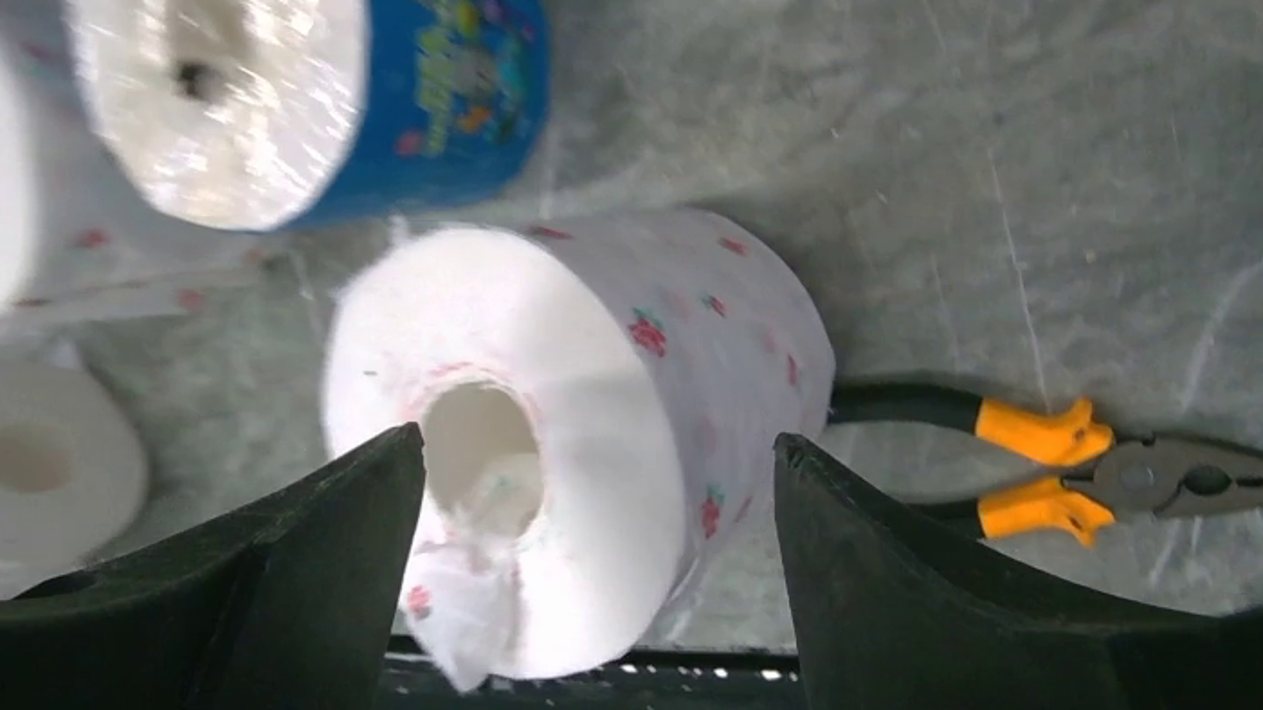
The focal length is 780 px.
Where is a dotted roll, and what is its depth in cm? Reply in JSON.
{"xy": [640, 368], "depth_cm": 15.9}
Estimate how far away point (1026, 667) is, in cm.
5.3
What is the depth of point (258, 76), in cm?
20.6
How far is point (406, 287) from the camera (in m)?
0.18
